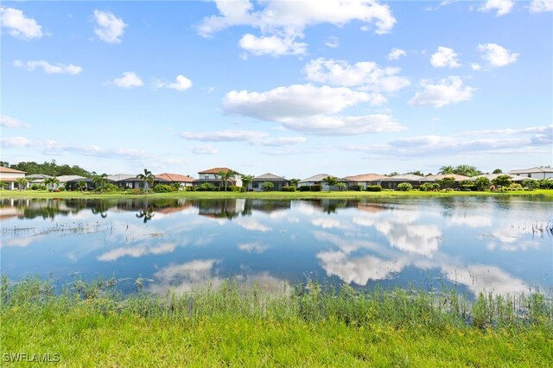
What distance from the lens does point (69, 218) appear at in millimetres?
27281

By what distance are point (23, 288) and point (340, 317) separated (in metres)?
9.55

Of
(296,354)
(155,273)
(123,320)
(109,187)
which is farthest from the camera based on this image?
(109,187)

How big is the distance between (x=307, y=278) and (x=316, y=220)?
1565 cm

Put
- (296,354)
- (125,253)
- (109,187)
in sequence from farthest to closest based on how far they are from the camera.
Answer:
1. (109,187)
2. (125,253)
3. (296,354)

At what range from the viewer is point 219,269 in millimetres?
12367

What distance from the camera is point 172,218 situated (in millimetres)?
27734

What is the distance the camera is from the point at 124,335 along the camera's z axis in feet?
18.1

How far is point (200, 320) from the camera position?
6.69m

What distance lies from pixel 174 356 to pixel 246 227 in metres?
18.2

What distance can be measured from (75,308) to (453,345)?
8264 mm

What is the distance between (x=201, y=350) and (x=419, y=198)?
53.7 metres

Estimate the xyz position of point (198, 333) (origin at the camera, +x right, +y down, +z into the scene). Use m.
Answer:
(-1.51, 2.88, 5.78)

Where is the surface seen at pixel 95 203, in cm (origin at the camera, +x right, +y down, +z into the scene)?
(-2556, 275, 4225)

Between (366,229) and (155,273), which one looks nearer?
(155,273)

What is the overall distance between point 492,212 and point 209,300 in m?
32.4

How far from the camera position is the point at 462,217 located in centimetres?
2739

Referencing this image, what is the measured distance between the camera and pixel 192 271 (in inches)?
476

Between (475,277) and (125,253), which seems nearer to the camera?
(475,277)

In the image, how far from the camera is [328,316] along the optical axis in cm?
729

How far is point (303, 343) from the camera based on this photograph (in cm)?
525

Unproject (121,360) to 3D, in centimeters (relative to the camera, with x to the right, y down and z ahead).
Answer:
(-239, 272, 461)

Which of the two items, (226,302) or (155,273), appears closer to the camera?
(226,302)
